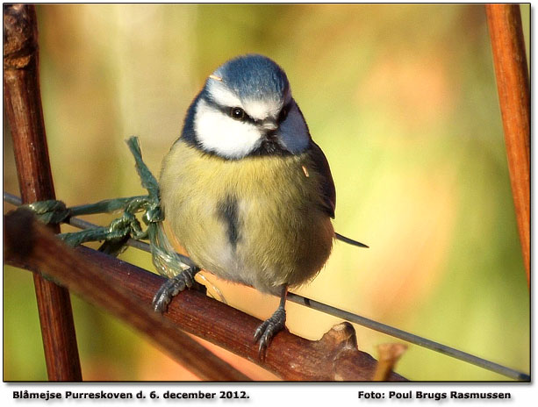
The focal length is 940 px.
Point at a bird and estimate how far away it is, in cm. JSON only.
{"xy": [247, 188], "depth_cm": 27.3}
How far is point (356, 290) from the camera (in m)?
0.345
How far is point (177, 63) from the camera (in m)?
0.365
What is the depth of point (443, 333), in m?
0.333
